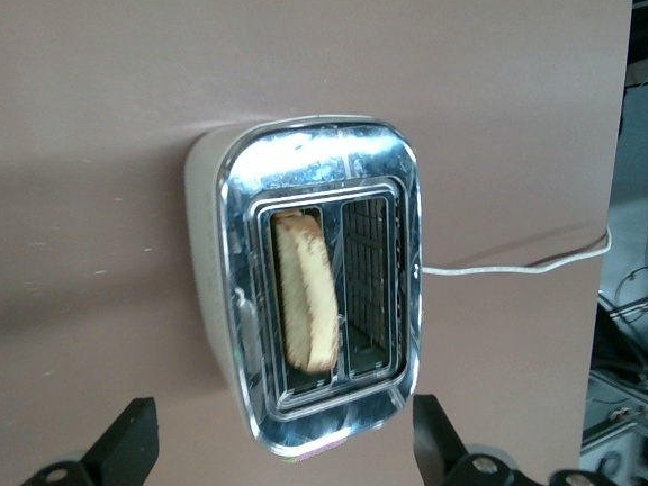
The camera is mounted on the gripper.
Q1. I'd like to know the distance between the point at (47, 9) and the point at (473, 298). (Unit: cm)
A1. Best guess: 58.0 centimeters.

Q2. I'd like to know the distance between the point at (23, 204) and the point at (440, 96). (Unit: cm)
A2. Best guess: 45.4 centimeters.

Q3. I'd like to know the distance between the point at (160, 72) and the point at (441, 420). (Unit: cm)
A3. Best guess: 38.7 centimeters.

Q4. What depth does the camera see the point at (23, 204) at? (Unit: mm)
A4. 373 millimeters, roughly.

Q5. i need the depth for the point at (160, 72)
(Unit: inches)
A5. 15.6 inches or so.

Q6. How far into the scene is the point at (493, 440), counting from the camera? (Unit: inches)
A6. Estimated at 27.7 inches.

